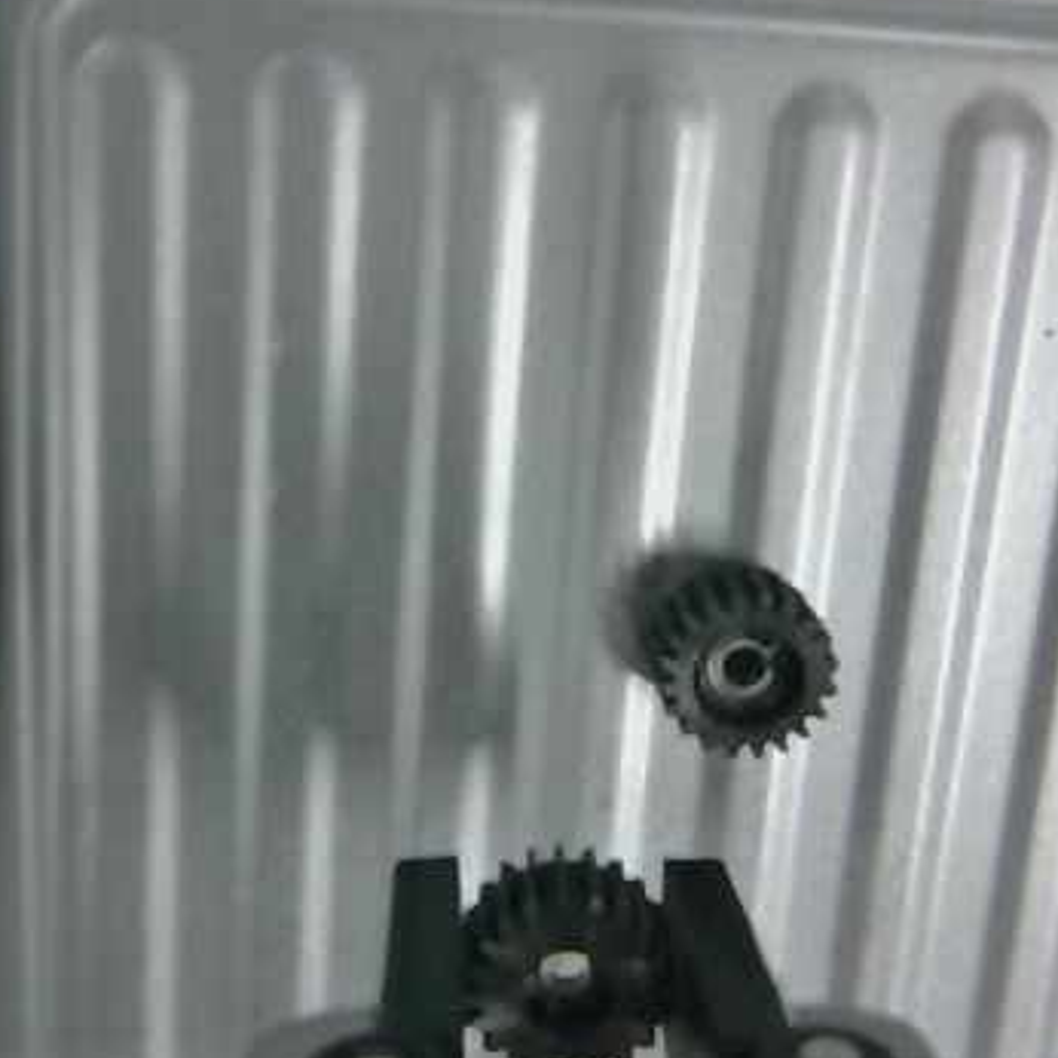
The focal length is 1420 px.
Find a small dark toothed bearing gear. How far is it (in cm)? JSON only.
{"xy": [738, 652], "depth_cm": 20.7}
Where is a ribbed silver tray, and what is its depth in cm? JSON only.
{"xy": [399, 209], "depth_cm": 20.1}
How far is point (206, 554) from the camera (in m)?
0.210
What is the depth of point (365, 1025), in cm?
14.1
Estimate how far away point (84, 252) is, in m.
0.199
